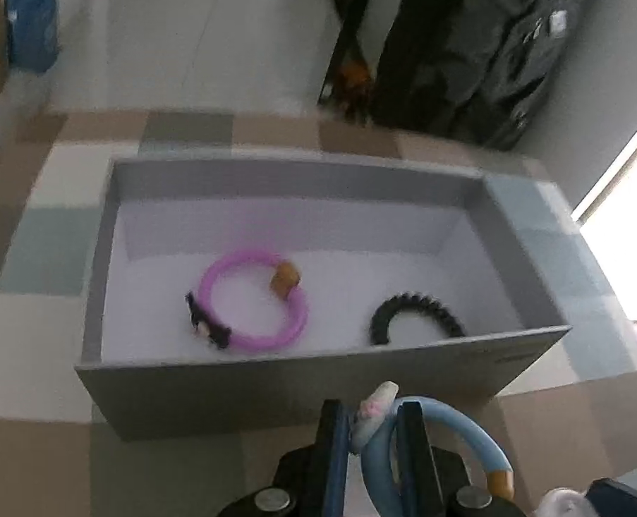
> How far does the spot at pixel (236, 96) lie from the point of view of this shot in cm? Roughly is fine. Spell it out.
one hundred thirteen centimetres
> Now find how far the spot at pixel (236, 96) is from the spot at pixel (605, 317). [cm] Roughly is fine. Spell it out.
one hundred eight centimetres
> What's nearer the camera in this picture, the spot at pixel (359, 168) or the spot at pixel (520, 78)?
the spot at pixel (359, 168)
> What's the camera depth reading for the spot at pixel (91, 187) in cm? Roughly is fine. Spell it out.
twenty-three centimetres
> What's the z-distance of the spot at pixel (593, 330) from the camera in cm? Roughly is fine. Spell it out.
twenty-four centimetres
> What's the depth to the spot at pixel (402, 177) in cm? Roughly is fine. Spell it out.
twenty-one centimetres
